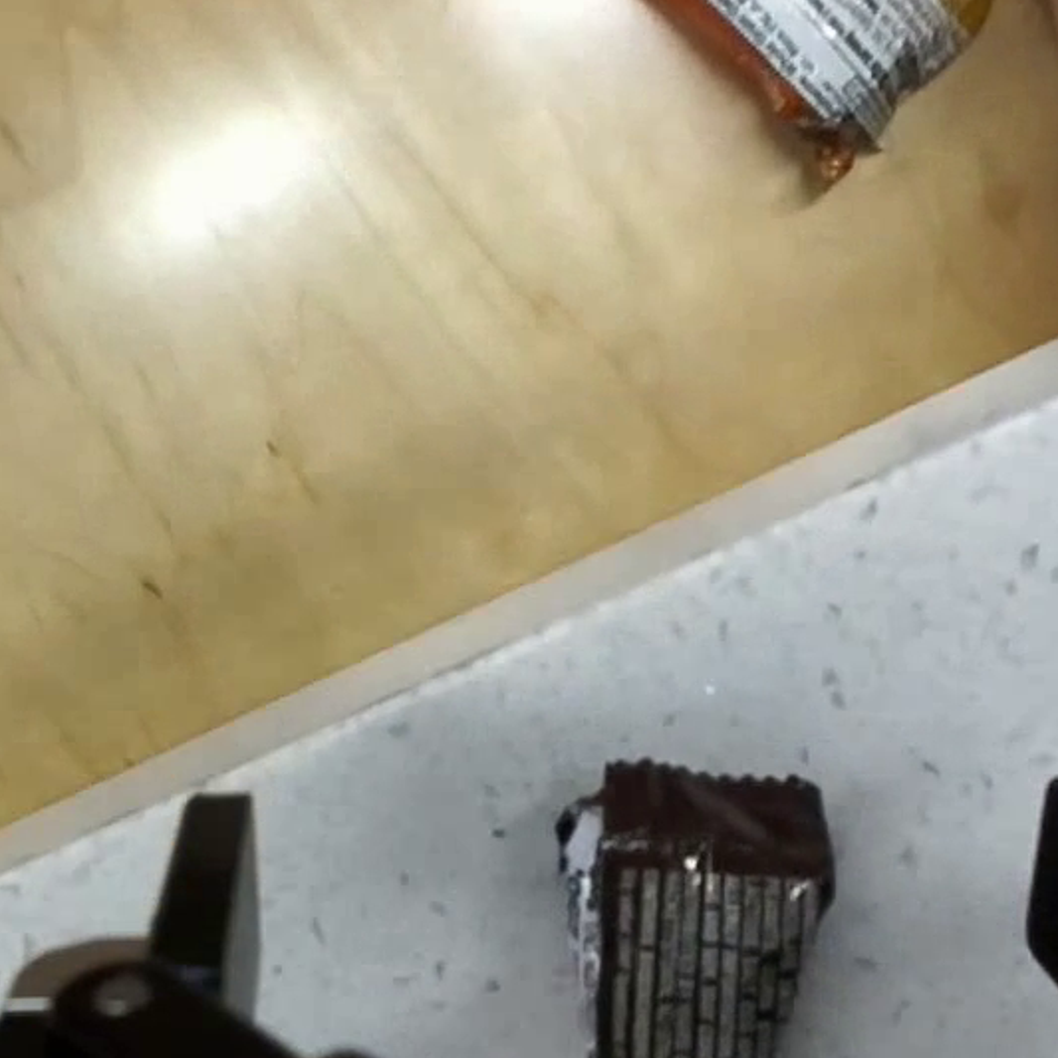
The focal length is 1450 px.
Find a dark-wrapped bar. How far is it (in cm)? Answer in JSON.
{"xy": [705, 973], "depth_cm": 18.4}
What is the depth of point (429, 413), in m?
0.348
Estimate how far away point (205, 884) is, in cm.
13.6
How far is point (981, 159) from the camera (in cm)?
31.6
